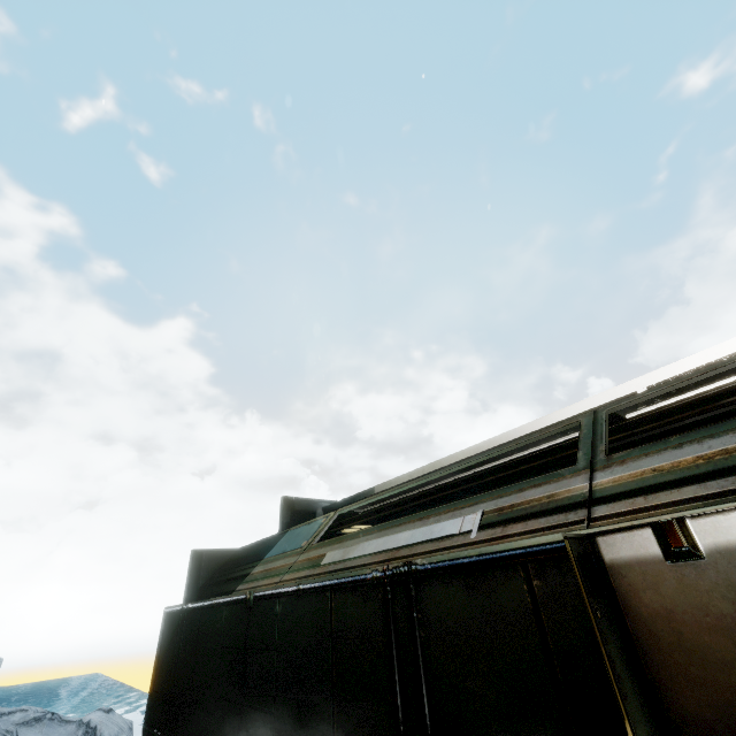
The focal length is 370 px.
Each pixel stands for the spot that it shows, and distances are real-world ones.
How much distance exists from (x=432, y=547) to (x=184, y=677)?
14.7ft

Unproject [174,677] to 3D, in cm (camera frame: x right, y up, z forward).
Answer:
(-268, -429, 509)

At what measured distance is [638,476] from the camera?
200 centimetres

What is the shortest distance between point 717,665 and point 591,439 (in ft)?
4.45

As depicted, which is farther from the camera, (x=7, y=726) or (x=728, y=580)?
(x=7, y=726)

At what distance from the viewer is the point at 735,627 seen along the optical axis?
4.57 ft

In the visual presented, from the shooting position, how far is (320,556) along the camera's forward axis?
4.10m

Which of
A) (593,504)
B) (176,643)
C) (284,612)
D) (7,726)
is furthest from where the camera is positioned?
(7,726)

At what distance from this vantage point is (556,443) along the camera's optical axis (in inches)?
135

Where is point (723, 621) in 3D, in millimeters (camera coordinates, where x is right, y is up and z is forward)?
(1375, -980, 1422)

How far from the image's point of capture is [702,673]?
144 cm

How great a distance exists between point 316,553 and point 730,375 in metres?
4.44

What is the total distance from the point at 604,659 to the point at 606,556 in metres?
0.45

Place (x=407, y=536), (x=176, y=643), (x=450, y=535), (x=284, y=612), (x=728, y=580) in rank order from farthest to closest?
(x=176, y=643) > (x=284, y=612) > (x=407, y=536) > (x=450, y=535) > (x=728, y=580)

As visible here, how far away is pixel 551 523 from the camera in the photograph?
2.13 meters

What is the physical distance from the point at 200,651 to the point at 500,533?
450cm

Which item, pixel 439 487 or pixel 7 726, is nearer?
pixel 439 487

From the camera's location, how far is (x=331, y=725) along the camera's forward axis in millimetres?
2562

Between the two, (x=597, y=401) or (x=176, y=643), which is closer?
(x=597, y=401)

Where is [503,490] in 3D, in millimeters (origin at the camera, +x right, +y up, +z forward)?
(1019, -924, 2775)

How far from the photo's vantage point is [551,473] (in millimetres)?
2557

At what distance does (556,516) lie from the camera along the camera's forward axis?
215 cm

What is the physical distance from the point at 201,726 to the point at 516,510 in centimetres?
443
